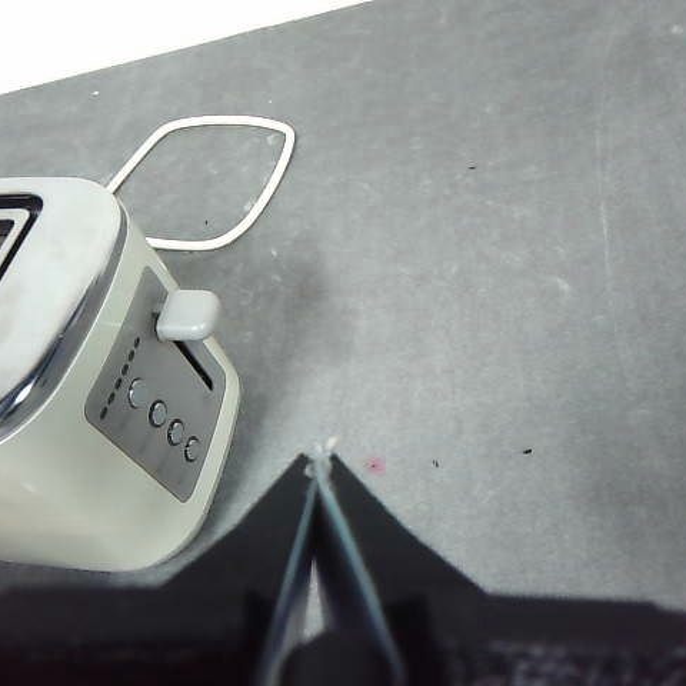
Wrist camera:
Input: Wiping the photo from its right edge toward its left edge, which gets reached sooner, the toaster or the button at (156, 413)?
Output: the button
Input: If the two objects switched spots, which would shift left in the camera's view, the button at (156, 413) or the toaster?
Output: the button
